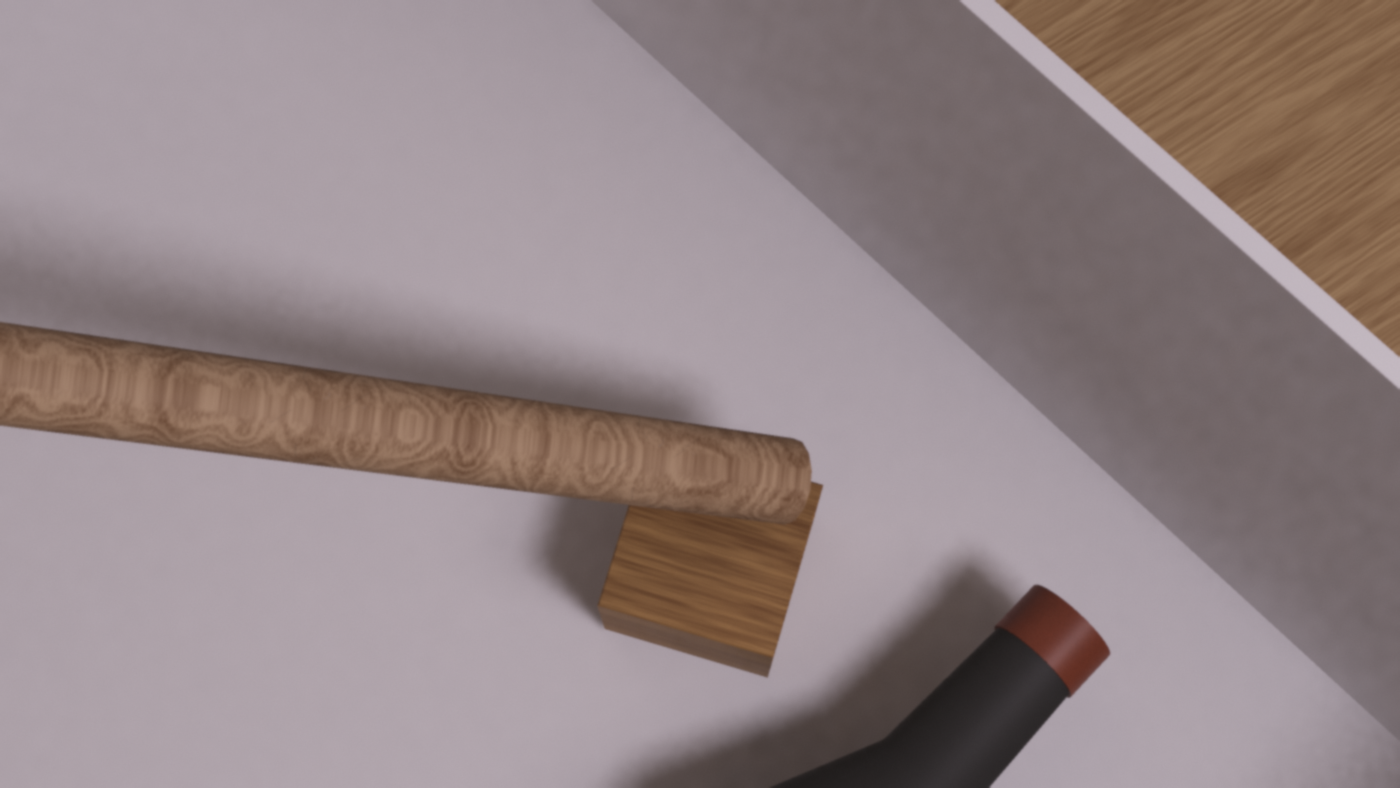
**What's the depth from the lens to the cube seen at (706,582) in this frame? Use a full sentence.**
The depth of the cube seen at (706,582) is 656 millimetres.

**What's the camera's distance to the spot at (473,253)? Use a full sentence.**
By my estimate, the spot at (473,253) is 734 millimetres from the camera.

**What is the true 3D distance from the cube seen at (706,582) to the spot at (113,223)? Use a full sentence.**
The actual distance between the cube seen at (706,582) and the spot at (113,223) is close to 235 millimetres.

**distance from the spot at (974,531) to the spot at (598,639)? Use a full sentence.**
The spot at (598,639) lies at a distance from the spot at (974,531) of about 122 millimetres.

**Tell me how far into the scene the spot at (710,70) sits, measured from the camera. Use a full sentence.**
The spot at (710,70) lies at roughly 711 millimetres from the camera.

